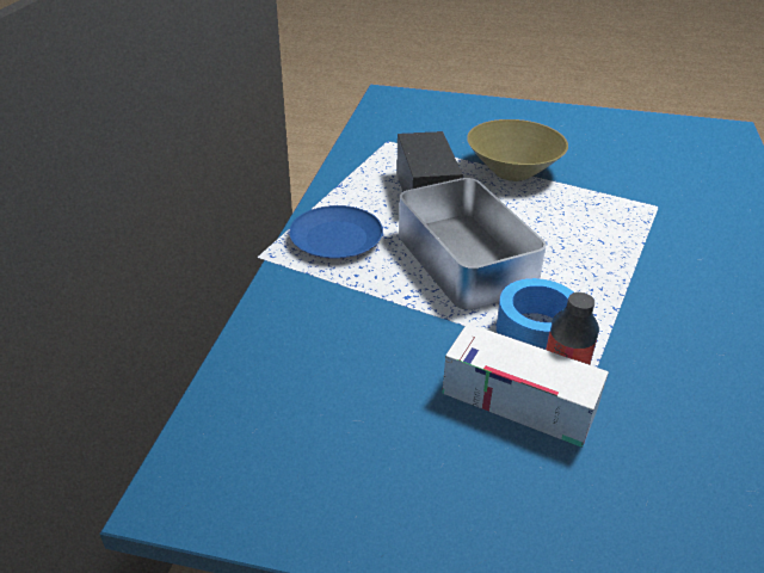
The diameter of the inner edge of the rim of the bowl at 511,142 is 170 millimetres.
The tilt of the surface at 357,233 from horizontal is 1°.
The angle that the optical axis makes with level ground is 38°.
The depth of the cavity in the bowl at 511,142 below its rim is 59 millimetres.
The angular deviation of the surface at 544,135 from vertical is 39°.
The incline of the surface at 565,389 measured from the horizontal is 0°.
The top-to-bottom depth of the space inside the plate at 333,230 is 15 millimetres.
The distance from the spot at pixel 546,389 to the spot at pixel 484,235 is 395 millimetres.
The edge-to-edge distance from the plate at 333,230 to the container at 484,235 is 25 millimetres.
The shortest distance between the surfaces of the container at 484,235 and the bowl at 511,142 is 93 millimetres.
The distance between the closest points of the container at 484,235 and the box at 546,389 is 102 millimetres.
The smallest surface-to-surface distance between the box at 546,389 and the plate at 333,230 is 250 millimetres.
